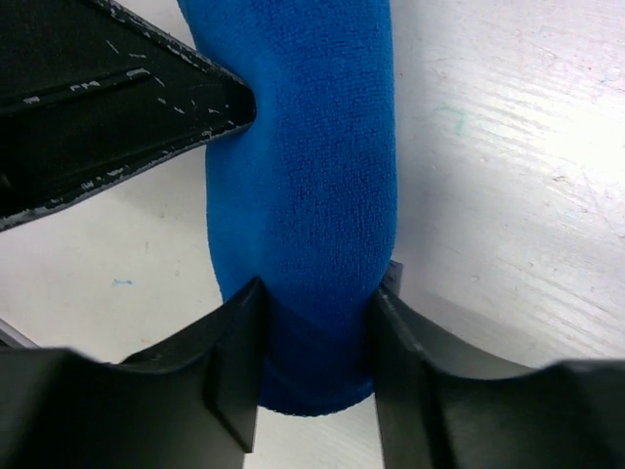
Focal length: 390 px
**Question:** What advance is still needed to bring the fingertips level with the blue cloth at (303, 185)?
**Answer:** roughly 0.9 cm

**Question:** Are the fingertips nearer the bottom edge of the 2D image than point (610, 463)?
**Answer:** no

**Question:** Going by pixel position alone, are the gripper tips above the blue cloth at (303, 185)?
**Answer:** no

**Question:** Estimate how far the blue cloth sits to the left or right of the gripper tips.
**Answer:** left by 0.4 cm

